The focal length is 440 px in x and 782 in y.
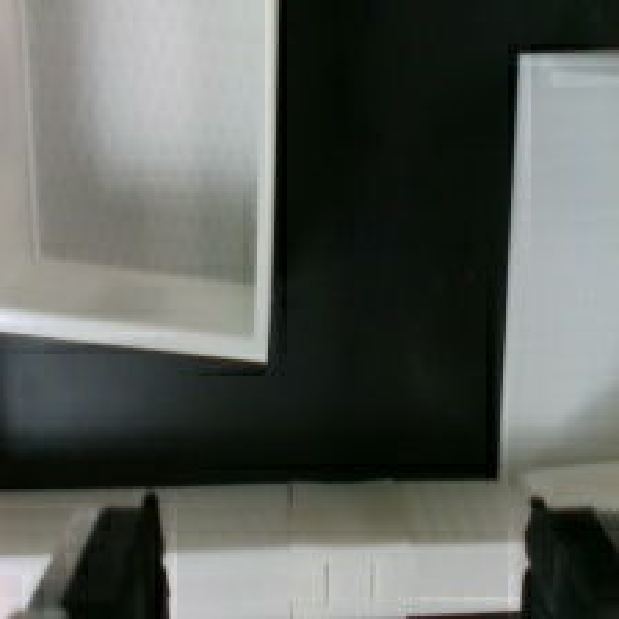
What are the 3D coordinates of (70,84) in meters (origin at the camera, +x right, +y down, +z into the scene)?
(-0.098, -0.050, 0.177)

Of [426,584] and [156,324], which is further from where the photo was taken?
[426,584]

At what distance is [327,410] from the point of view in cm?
20.8

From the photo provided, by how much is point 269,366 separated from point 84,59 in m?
0.104

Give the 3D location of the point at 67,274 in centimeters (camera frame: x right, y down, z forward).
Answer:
(-10.1, -0.7, 17.9)

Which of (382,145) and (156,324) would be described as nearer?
(156,324)

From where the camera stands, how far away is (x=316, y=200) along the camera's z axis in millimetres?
191

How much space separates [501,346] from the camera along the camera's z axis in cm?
20.7

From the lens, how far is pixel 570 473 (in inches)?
8.51

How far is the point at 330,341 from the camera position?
203mm

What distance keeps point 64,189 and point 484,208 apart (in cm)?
18.1

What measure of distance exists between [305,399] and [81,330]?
0.096 m

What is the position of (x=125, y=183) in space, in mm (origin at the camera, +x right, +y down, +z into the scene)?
(-79, -29, 184)

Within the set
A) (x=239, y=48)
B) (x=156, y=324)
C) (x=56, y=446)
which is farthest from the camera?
(x=56, y=446)

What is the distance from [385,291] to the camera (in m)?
0.200

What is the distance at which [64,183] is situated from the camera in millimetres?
183

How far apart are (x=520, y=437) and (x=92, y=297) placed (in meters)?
0.196

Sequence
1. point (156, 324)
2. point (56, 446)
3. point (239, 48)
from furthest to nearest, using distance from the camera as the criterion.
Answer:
point (56, 446)
point (239, 48)
point (156, 324)

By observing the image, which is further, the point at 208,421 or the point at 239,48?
the point at 208,421

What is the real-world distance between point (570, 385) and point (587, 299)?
0.080ft

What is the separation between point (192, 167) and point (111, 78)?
0.119 feet

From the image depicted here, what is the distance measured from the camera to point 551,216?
0.647ft

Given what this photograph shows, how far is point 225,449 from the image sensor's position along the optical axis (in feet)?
0.683
